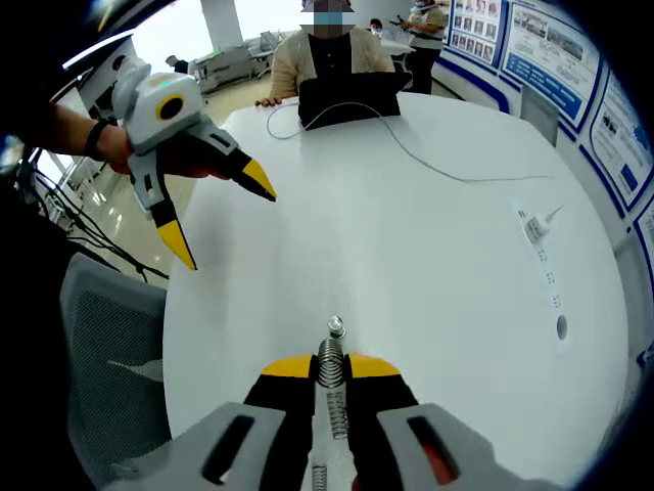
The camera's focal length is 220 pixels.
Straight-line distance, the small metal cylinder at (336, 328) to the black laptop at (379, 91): 45.0 cm.
